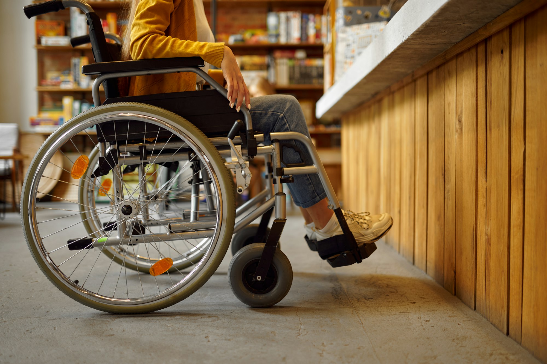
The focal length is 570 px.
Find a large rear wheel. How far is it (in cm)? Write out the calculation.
Pixel: (128, 209)
Opposite edges: (37, 262), (221, 158)
Span in the image = √((221 - 37)² + (262 - 158)²) = 211 px
True span ≈ 62.8 cm
Distance = focal length × true span / span in the image = 570 × 62.8 / 211 = 169.6 cm
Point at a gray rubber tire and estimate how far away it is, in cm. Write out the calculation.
Pixel: (226, 204)
Opposite edges: (27, 244), (230, 176)
Span in the image = √((230 - 27)² + (244 - 176)²) = 214 px
True span ≈ 59.1 cm
Distance = focal length × true span / span in the image = 570 × 59.1 / 214 = 157.4 cm
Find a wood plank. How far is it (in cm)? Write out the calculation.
Pixel: (516, 178)
Opposite edges: (516, 340), (518, 21)
Span in the image = √((518 - 516)² + (340 - 21)²) = 319 px
True span ≈ 79.9 cm
Distance = focal length × true span / span in the image = 570 × 79.9 / 319 = 142.8 cm
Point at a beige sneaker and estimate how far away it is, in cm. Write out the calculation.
Pixel: (362, 227)
Opposite edges: (315, 233), (392, 222)
Span in the image = √((392 - 315)² + (233 - 222)²) = 78 px
True span ≈ 24.3 cm
Distance = focal length × true span / span in the image = 570 × 24.3 / 78 = 177.6 cm
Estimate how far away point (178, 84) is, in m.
1.688
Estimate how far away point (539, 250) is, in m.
1.342
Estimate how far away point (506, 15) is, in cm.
139.5
